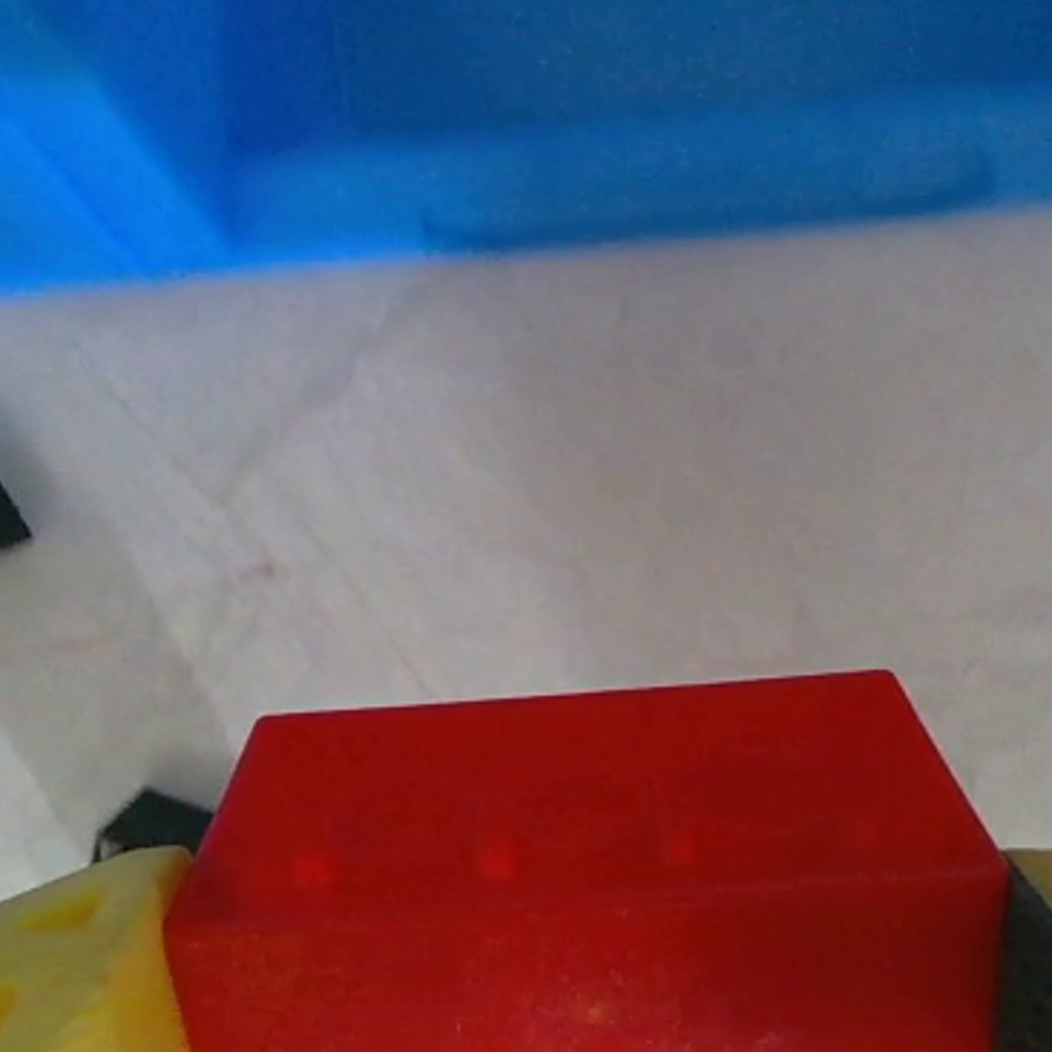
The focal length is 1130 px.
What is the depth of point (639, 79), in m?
0.194
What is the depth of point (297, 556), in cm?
22.4
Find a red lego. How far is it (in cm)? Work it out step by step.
Location: (682, 892)
Edges: (166, 932), (1003, 869)
Apparent size = √((1003 − 166)² + (932 − 869)²) = 839 px
Real size ≈ 6.2 cm
Depth = focal length × real size / apparent size = 1130 × 6.2 / 839 = 8.4 cm
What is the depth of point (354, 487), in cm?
21.9
